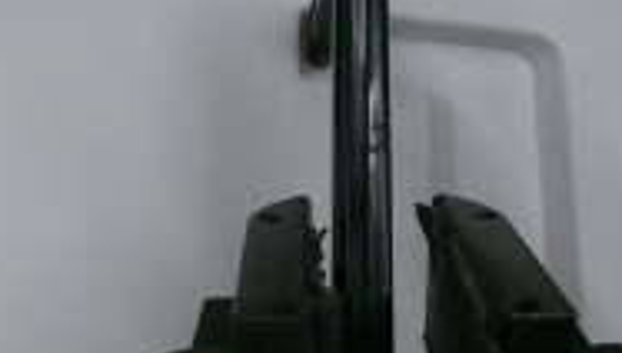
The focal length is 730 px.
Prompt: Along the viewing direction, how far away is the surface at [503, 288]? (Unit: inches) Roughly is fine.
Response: 3

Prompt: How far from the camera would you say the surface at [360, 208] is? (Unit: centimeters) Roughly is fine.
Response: 9

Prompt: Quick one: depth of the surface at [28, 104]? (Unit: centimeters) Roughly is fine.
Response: 14

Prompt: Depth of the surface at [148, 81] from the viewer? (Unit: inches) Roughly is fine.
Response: 6

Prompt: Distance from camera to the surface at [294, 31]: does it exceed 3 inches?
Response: yes

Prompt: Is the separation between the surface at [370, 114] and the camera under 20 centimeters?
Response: yes

